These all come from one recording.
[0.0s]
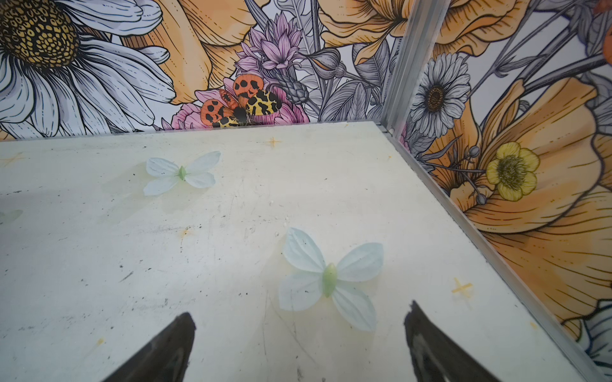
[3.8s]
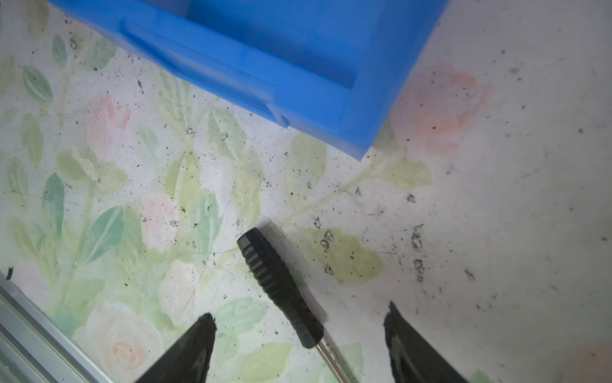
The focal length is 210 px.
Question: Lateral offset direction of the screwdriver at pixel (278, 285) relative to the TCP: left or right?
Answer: left

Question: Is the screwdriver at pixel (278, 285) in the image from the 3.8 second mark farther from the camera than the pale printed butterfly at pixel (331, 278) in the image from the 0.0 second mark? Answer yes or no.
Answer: no

